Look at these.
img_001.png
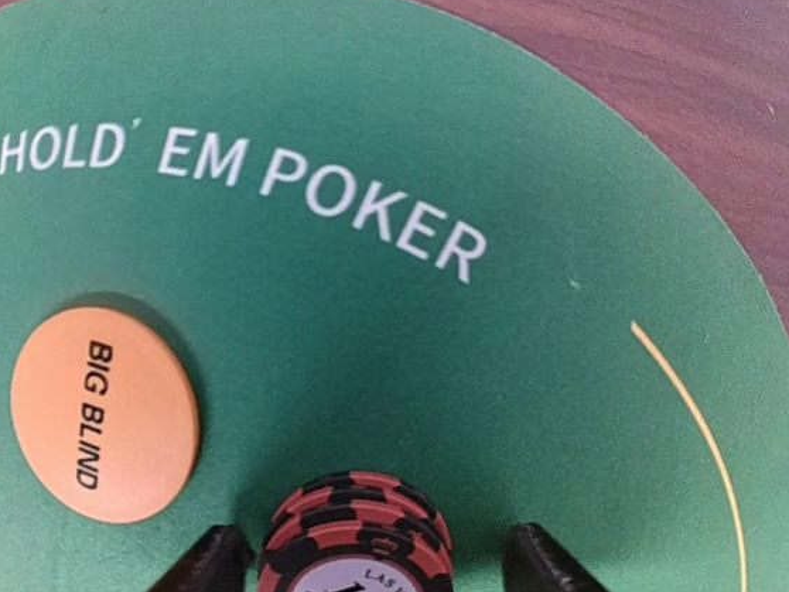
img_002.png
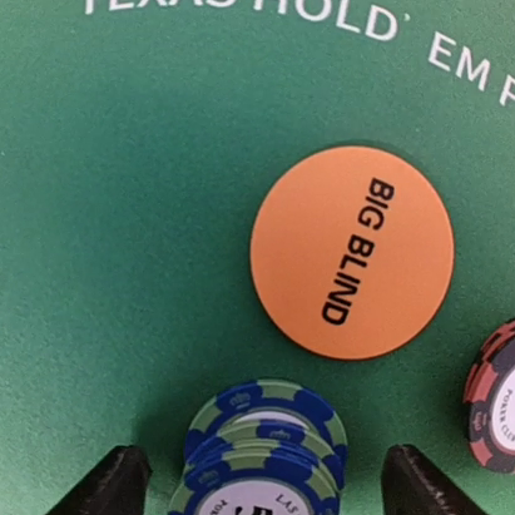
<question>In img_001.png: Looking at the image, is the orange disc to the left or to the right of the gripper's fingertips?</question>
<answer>left</answer>
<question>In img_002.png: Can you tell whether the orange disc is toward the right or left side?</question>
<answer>right</answer>
